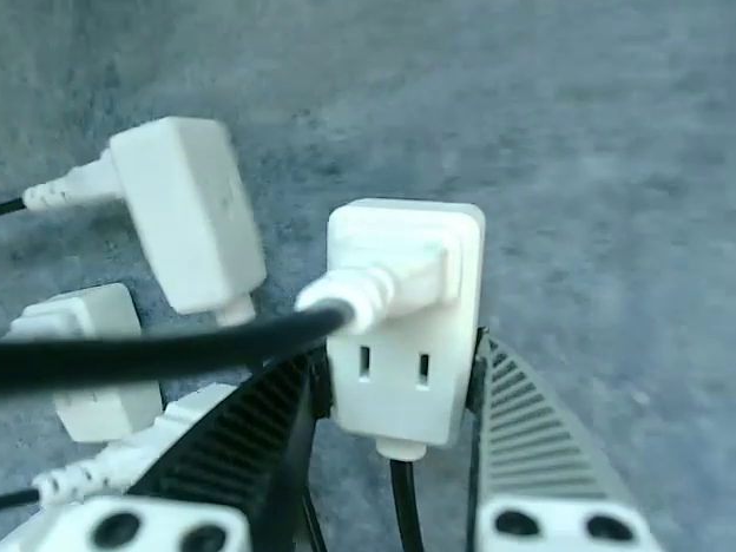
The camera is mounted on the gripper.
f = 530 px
Prompt: What depth does the camera see the white outlet block at x=406, y=237 at?
Response: 4.2 in

Prompt: Tell me the distance from the viewpoint to the spot at pixel x=281, y=467.
Response: 3.6 in

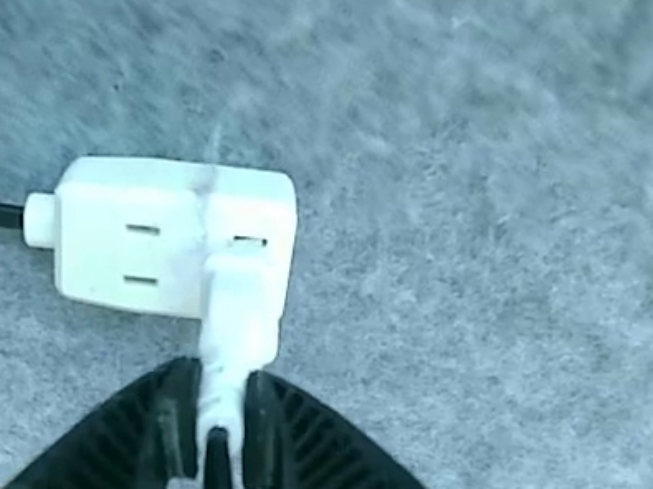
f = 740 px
Prompt: What depth does the camera see the outlet socket at x=166, y=253 at?
Response: 6.1 in

Prompt: Tell me the distance from the viewpoint to the plug at x=242, y=301.
Response: 5.4 in

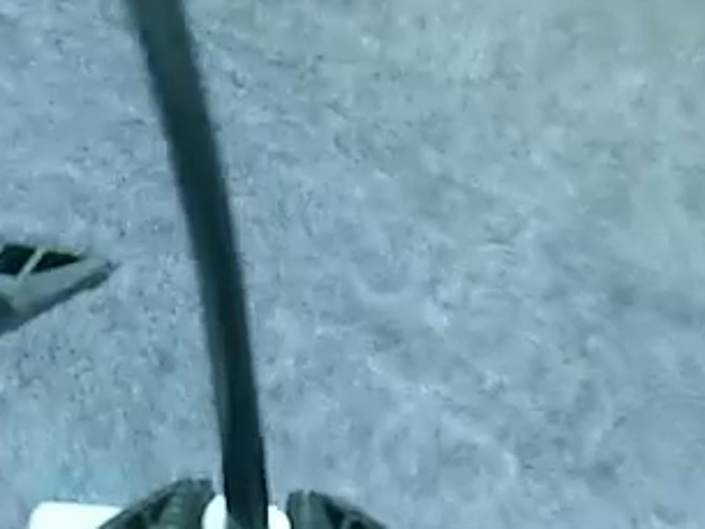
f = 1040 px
Prompt: What depth does the camera see the spot at pixel x=475, y=202 at?
Response: 9.6 in

Prompt: Tell me the distance from the viewpoint to the spot at pixel x=366, y=70.
Response: 10.1 in

